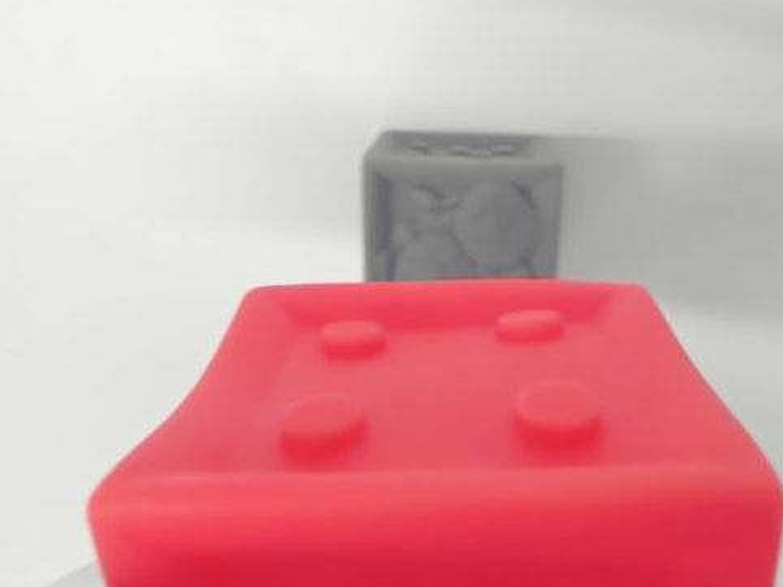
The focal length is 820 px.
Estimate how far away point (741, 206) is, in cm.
27.6
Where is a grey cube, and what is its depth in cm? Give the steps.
Pixel: (460, 206)
Opposite edges: (364, 205), (560, 205)
Apparent size = 560 − 364 = 196 px
Real size ≈ 5.3 cm
Depth = focal length × real size / apparent size = 820 × 5.3 / 196 = 22.2 cm
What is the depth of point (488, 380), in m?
0.09
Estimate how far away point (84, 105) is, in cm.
26.9
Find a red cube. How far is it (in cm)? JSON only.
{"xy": [392, 551], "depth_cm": 6.8}
